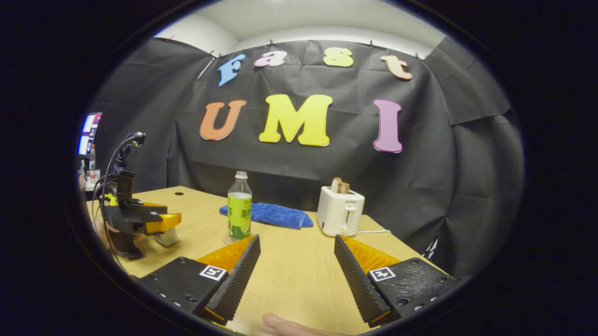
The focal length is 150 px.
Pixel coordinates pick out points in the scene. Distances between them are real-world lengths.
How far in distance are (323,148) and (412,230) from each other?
632 millimetres

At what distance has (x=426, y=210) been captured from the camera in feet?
1.716

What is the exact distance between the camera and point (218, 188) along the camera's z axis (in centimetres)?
79.0

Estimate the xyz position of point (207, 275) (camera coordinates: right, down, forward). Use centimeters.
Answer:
(-4.8, 5.7, 5.7)

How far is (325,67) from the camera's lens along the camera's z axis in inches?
26.27

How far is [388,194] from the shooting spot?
61.7 cm

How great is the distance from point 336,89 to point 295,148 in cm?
43.5

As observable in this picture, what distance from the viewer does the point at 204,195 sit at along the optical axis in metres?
0.698

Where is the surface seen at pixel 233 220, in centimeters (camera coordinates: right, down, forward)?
(-15.8, 10.9, 35.4)

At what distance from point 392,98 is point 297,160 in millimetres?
615

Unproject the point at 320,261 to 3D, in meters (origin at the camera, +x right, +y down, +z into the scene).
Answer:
(0.059, 0.215, 0.325)

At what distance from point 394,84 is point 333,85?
1.166 ft

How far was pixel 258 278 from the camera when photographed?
0.232 m

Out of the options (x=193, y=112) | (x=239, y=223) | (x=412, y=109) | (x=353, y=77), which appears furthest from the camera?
(x=193, y=112)

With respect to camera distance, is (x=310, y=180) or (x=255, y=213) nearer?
(x=255, y=213)

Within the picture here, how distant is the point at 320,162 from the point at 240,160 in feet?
1.341

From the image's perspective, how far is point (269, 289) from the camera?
0.203m

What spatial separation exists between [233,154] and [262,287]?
0.736 metres

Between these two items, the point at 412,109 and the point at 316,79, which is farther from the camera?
the point at 316,79

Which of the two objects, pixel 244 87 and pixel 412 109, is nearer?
pixel 412 109

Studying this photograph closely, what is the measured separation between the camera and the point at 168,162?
73.2 centimetres

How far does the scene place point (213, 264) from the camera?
7.8 cm

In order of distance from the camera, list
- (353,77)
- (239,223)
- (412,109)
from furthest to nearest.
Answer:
1. (353,77)
2. (412,109)
3. (239,223)
